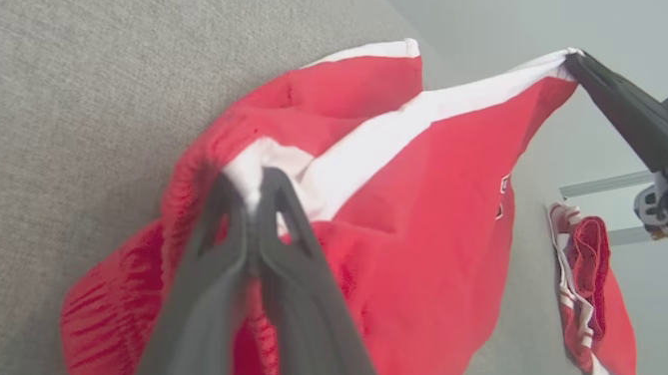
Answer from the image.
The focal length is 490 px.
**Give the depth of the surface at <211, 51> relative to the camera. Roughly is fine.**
20 centimetres

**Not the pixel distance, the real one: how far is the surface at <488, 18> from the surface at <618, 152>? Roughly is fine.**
46 centimetres

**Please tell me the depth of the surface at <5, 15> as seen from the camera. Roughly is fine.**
13 centimetres

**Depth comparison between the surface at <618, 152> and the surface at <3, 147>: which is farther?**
the surface at <618, 152>

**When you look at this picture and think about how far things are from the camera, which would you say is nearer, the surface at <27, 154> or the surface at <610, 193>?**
the surface at <27, 154>

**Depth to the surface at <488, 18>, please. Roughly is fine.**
76 centimetres

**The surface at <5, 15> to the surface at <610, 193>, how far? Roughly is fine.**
121 centimetres

